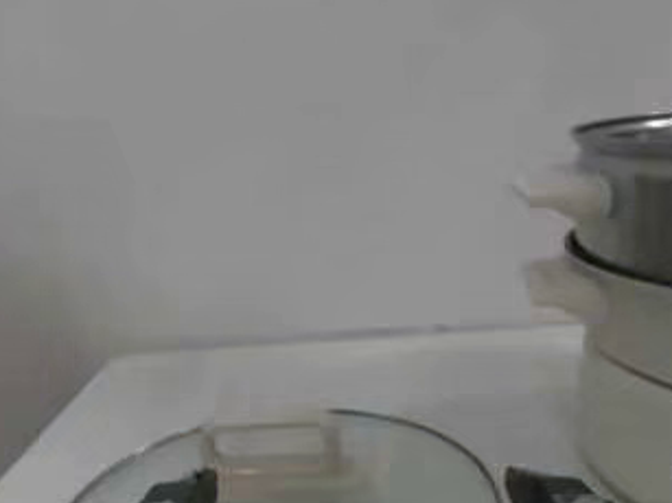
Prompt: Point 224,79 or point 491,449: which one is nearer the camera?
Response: Point 491,449 is closer.

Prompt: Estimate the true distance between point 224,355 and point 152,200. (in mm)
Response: The distance is about 181 mm.

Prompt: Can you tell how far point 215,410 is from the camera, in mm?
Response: I'd say 623 mm.

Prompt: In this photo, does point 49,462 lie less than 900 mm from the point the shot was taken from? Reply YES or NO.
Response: YES

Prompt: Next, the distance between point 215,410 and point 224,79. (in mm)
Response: Roughly 331 mm in a straight line.

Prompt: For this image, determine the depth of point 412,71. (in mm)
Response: I'd estimate 724 mm.

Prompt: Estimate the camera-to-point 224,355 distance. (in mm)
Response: I'd estimate 755 mm.

